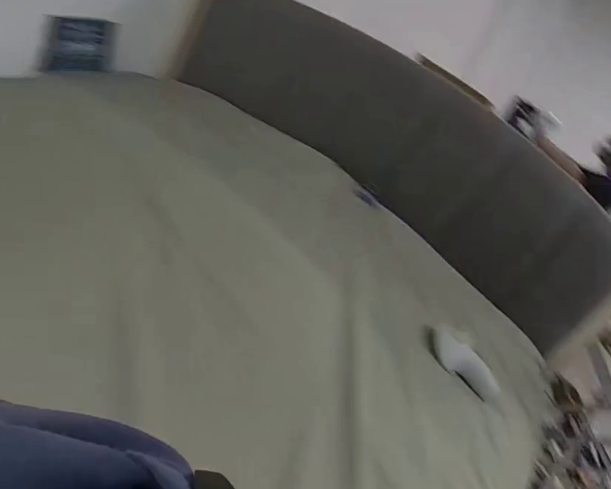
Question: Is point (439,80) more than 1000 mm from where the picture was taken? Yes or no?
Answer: no

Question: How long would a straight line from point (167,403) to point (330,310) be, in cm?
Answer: approx. 25.2 cm

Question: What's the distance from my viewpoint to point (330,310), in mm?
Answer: approx. 501 mm

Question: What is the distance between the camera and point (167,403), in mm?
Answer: approx. 292 mm

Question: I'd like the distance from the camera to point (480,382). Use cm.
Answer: approx. 55.7 cm

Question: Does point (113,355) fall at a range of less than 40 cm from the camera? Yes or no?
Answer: yes

